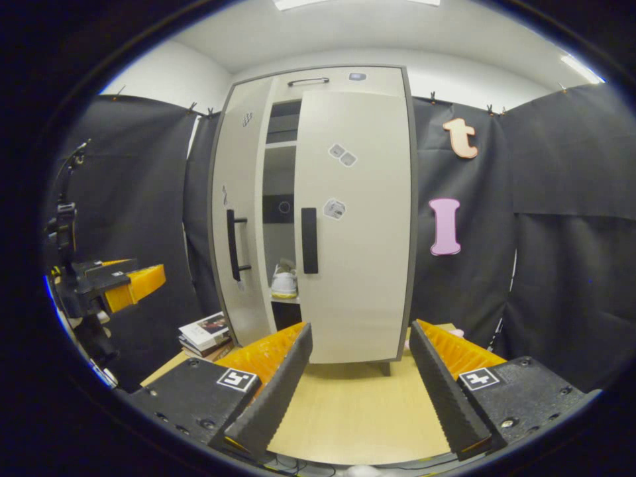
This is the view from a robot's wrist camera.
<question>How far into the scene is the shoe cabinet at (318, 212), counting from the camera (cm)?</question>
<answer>44.6 centimeters or so.</answer>
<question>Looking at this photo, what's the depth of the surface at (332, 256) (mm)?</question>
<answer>About 461 millimeters from the camera.</answer>
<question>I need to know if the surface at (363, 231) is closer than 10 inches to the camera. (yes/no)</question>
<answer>No.</answer>
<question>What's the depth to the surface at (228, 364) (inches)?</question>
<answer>Around 3.4 inches.</answer>
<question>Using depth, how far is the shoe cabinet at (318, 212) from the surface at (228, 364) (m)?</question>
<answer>My estimate is 0.388 meters.</answer>
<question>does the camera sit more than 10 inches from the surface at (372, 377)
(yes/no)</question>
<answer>Yes.</answer>
